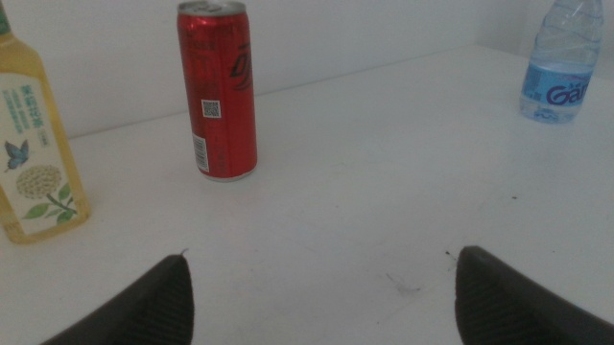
After going 60 centimeters forward, am I still short of the slim red can at (218, 91)? -> nope
What is the projected distance from the fingertips to the yellow tea bottle at (29, 153) along the approach direction? Roughly is fine. Tell me briefly. -> Looks like 19 centimeters.
L/R offset to the yellow tea bottle at (29, 153) from the tips? Roughly is fine. Tell me briefly. -> Should be 19 centimeters to the left.
Where is the slim red can at (218, 91) left-right relative to the gripper fingers, and how far? Roughly is fine. Tell me briefly. -> About 7 centimeters to the left, I think.
